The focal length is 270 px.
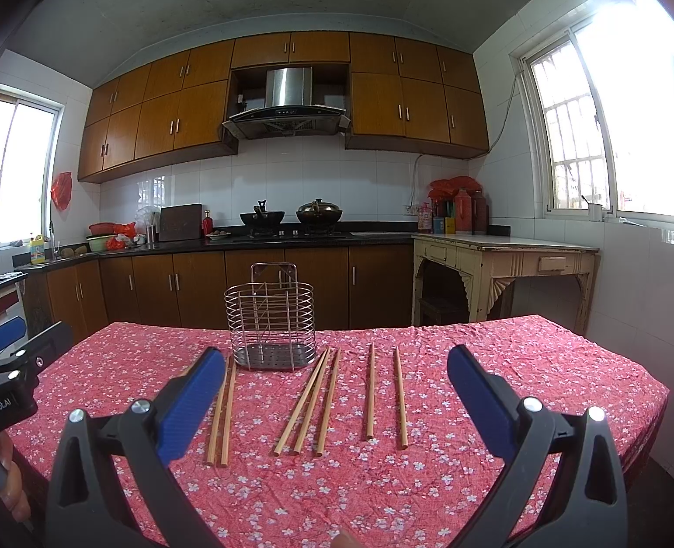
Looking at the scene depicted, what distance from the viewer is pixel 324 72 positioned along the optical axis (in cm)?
163.9

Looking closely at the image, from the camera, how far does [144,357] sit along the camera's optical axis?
0.402 meters

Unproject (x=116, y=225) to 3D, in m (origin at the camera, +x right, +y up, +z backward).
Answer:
(-1.923, 0.421, -1.731)

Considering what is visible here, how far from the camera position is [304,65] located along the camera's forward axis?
4.974ft

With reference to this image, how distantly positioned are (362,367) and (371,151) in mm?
1949

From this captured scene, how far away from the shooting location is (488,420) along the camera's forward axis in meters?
0.070

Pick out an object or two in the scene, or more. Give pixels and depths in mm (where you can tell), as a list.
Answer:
- utensil holder (271, 324)
- cloth (338, 506): 170 mm

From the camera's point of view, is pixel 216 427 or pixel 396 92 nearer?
pixel 216 427

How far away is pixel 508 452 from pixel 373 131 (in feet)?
6.123

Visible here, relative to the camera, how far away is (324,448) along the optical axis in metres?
0.246

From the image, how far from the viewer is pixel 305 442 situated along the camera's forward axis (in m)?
0.255

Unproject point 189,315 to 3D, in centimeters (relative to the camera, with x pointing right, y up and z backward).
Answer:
(-96.3, -26.9, -154.8)

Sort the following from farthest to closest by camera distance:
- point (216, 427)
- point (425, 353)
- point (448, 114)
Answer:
1. point (448, 114)
2. point (425, 353)
3. point (216, 427)

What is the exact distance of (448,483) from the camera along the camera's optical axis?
0.603ft

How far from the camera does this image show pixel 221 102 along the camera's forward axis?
149.2 centimetres

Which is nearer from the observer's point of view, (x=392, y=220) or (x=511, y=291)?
(x=511, y=291)

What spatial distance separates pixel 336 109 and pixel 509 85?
1275 millimetres

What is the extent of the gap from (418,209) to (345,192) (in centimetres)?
61.1
